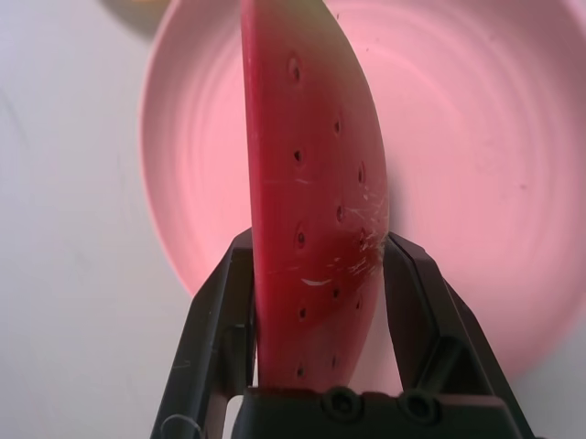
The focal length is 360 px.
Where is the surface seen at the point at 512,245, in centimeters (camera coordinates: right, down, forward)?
(7.4, 0.8, 12.1)

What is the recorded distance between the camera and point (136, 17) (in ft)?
0.596

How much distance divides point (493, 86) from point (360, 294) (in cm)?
7.8

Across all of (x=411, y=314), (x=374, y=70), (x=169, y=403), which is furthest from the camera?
(x=374, y=70)

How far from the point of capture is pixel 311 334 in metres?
0.092

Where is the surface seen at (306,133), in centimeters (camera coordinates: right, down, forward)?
(0.3, -1.9, 7.7)

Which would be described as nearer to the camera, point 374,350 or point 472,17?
point 472,17

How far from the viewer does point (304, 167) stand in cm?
7.8

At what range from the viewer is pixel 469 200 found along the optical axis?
126mm

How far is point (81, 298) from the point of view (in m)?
0.305

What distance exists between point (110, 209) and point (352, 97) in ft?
0.697

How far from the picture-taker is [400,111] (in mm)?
130

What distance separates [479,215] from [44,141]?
28.9cm

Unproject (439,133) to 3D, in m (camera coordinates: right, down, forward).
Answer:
(0.051, -0.031, 0.126)

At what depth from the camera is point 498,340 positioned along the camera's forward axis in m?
0.128

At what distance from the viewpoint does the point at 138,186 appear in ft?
0.732

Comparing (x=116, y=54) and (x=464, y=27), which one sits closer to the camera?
(x=464, y=27)

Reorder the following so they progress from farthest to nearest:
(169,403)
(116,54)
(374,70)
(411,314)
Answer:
(116,54), (374,70), (411,314), (169,403)

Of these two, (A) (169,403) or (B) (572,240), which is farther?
(B) (572,240)

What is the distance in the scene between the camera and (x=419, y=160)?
0.132 m

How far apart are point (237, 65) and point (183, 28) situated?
2.8 centimetres

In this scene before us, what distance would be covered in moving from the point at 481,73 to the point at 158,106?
14.1 cm

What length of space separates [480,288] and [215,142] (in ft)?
0.431
